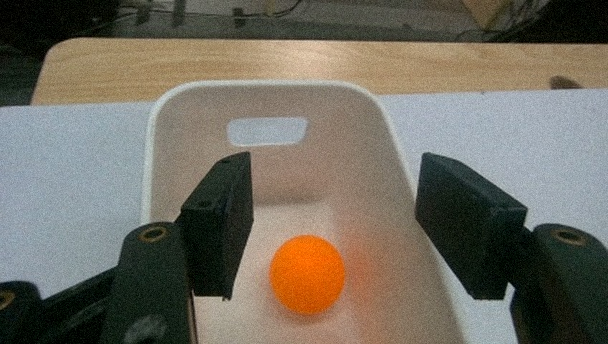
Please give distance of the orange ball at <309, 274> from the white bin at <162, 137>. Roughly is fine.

100 mm

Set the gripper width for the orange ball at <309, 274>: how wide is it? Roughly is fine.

41 mm

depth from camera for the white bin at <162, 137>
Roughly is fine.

126 mm

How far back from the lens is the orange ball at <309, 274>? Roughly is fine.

165 mm

